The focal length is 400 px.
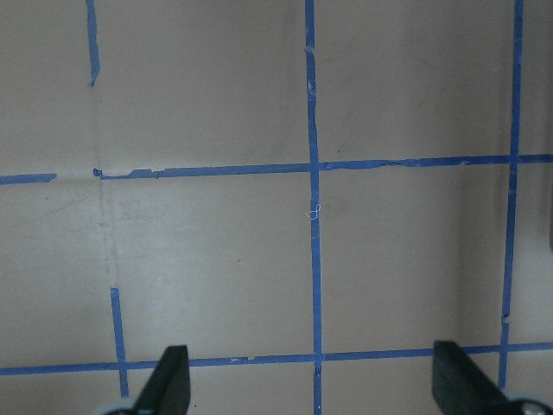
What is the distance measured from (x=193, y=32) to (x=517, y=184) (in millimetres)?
417

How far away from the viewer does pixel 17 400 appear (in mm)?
505

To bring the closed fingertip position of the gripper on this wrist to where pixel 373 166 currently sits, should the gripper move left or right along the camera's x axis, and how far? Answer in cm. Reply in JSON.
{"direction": "right", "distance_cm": 10.1}

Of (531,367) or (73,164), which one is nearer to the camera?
(73,164)

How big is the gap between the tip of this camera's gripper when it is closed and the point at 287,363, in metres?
0.373

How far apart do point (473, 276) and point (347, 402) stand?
8.86 inches

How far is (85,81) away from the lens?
45.3cm

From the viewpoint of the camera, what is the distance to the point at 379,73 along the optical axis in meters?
0.458

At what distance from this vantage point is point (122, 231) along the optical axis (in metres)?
0.478

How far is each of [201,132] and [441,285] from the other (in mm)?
345

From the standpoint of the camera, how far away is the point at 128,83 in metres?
0.454

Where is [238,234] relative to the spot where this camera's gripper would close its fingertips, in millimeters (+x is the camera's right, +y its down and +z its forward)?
(-59, -25, 322)

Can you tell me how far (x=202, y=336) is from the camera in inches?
19.64

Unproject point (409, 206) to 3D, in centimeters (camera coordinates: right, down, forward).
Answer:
(15.7, -0.2, 48.1)

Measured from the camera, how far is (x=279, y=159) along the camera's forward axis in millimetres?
470

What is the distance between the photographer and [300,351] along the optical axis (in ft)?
1.655

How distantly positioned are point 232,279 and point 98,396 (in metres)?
0.230

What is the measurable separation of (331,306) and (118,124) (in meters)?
0.332

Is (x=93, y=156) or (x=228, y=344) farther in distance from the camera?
(x=228, y=344)

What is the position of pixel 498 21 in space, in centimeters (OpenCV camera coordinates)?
(24.9, -21.1, 45.3)

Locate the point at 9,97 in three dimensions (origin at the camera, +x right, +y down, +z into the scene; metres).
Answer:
(-0.305, -0.125, 0.453)

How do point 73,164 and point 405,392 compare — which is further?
point 405,392

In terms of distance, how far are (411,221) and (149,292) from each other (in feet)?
1.081

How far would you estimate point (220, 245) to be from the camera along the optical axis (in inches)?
19.03

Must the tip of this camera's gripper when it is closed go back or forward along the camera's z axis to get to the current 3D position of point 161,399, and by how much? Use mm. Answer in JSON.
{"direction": "back", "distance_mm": 47}
